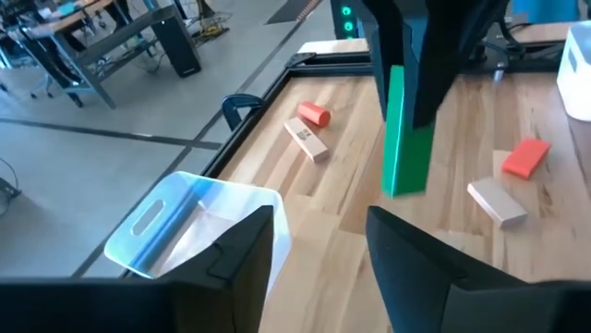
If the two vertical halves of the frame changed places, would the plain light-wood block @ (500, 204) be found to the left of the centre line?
yes
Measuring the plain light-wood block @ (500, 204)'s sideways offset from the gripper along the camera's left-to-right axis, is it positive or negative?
positive
